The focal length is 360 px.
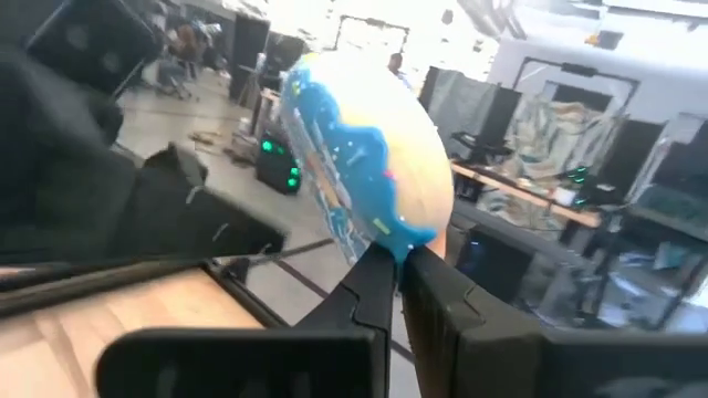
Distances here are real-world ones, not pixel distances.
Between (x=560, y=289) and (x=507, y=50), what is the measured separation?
120.25 inches

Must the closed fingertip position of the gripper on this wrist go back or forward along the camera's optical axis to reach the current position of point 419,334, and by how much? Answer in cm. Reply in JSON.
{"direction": "back", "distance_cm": 3.2}

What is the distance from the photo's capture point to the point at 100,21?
16.1cm

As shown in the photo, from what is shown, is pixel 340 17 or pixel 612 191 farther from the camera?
pixel 340 17

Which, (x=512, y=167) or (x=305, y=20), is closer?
(x=512, y=167)

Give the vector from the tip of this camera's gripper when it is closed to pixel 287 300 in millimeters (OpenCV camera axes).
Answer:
(-413, 568, 1979)

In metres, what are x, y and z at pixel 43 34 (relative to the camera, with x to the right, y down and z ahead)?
(-0.133, -0.070, 0.151)

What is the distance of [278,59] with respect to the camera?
4251 millimetres

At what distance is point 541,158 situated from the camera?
4.104 metres

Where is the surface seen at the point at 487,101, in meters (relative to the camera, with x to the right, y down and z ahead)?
(1.489, -1.119, 4.033)

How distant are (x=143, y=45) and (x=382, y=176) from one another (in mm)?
161

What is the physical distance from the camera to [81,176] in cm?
11.4

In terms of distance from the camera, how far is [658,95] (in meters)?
3.696

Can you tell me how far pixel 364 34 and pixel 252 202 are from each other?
2.587m

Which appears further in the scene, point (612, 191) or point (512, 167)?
point (512, 167)

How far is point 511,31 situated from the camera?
172.45 inches

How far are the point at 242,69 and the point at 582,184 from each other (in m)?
3.918

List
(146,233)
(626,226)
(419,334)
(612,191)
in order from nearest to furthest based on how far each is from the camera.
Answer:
(419,334) → (146,233) → (612,191) → (626,226)

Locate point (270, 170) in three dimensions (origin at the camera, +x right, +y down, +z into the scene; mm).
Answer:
(-865, -295, 3621)

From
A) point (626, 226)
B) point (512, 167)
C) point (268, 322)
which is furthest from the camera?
point (512, 167)

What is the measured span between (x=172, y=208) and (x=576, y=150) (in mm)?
4617

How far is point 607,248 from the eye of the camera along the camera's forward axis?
2.876 metres

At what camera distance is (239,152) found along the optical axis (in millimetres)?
4129

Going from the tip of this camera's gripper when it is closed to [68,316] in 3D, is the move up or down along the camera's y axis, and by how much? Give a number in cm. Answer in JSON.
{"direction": "down", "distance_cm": 13.9}

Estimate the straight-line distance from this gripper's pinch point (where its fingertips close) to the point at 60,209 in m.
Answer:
0.105

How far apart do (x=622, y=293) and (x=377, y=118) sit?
4.159m

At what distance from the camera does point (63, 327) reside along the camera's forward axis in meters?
0.459
